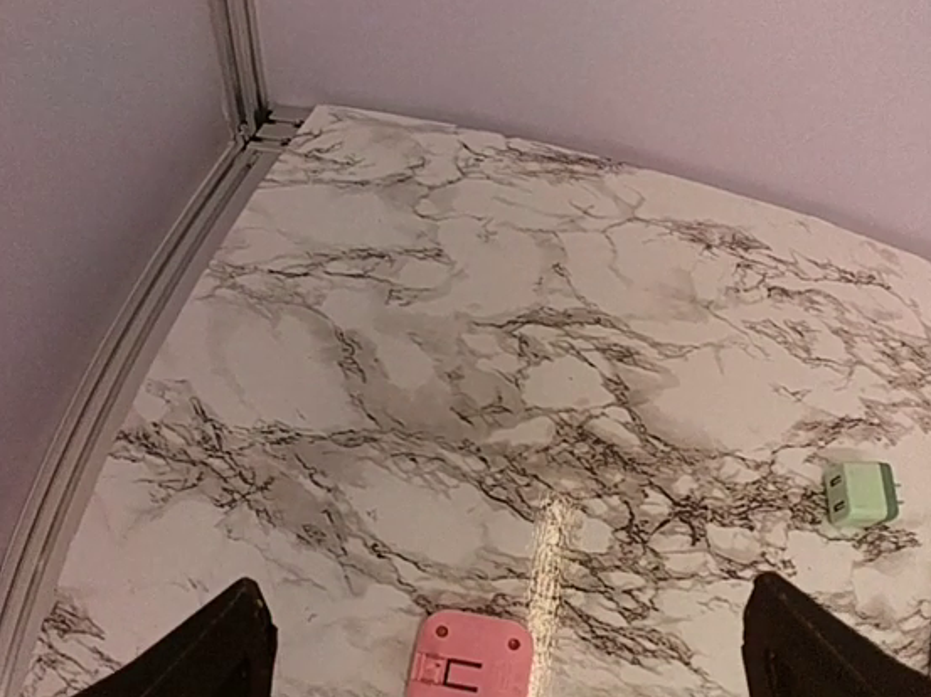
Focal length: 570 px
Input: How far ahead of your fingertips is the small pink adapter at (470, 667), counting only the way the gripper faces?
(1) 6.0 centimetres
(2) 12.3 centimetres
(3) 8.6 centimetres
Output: (3) 8.6 centimetres
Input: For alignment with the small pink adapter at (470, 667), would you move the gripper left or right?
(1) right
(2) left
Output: (2) left
